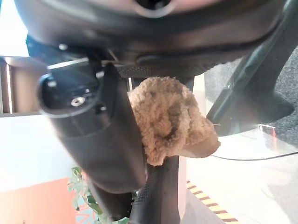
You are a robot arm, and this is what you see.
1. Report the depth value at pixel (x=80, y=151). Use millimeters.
63
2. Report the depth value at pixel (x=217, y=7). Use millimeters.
41
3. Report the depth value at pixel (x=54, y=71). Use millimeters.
55
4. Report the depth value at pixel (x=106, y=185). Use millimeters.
83
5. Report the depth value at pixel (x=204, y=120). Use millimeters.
97
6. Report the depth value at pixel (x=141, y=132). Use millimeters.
87
